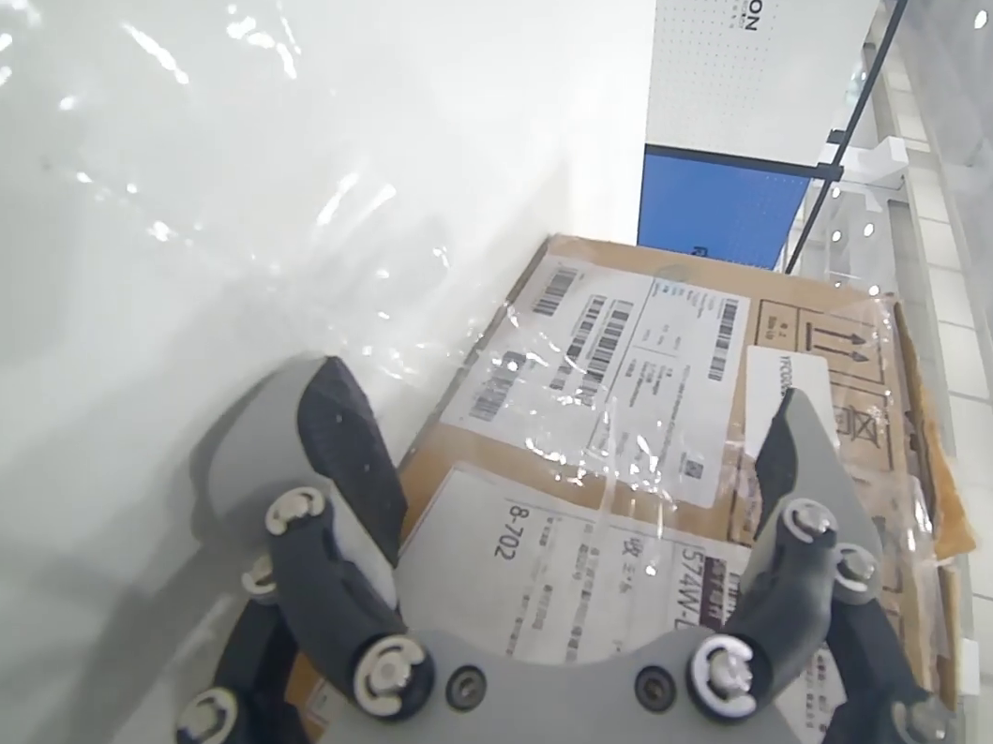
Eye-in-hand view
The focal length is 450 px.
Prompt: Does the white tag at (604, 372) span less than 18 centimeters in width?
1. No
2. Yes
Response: 2

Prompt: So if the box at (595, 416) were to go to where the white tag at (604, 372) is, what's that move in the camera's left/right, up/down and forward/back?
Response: Right by 0.4 centimeters, up by 1.6 centimeters and forward by 1.2 centimeters.

